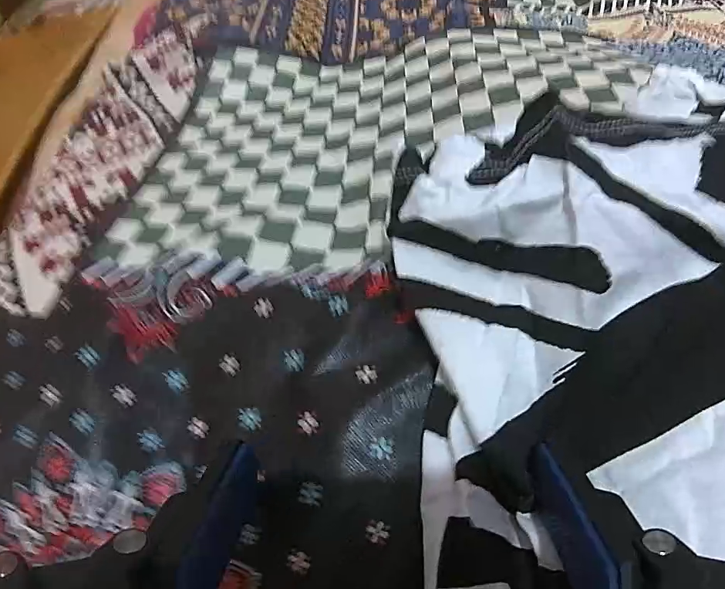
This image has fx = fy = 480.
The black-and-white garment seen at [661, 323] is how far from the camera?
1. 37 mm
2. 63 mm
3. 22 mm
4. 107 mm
4.
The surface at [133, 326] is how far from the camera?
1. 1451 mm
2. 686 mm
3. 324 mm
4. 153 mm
4.
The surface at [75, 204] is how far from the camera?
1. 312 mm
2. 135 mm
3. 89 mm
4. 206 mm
4.
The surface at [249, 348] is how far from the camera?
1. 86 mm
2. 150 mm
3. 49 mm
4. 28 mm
2.
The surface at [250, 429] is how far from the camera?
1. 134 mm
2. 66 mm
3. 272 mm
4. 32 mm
1.
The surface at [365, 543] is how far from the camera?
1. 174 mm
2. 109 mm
2.
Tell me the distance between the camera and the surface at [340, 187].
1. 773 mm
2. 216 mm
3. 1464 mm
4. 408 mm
2.
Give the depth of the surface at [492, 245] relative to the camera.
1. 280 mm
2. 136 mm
2.
